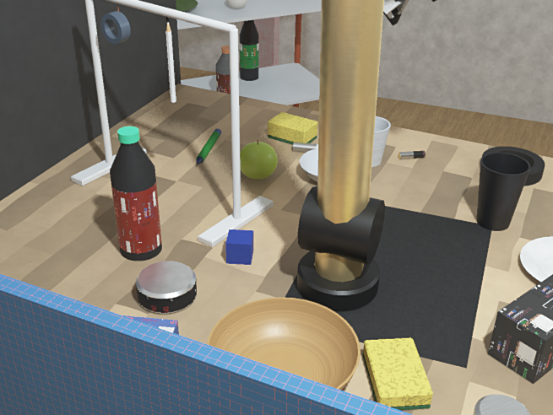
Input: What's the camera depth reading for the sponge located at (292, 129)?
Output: 1424 mm
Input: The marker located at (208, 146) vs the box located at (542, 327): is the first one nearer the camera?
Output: no
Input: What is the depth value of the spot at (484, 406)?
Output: 685 mm
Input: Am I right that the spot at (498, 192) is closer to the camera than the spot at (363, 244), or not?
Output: no
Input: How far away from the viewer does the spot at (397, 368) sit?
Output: 877 mm
